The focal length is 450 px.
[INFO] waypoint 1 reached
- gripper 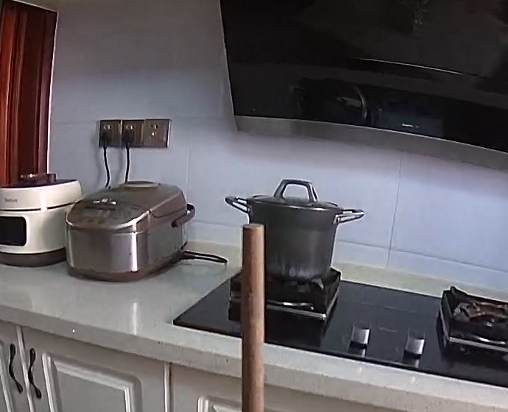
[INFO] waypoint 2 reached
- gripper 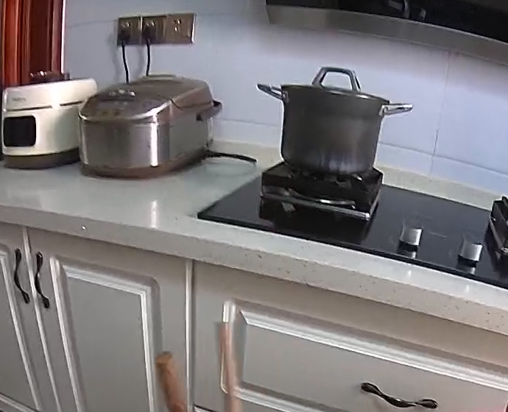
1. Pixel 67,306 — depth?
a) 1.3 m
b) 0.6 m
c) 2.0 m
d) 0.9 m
d
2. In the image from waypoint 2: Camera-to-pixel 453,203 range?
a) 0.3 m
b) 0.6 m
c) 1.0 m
c
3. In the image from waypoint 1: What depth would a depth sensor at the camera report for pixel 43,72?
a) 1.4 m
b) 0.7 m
a
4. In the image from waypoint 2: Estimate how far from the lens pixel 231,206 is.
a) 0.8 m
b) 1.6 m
a
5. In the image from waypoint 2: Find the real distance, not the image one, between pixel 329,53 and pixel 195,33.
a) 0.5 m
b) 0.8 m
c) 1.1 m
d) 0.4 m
d
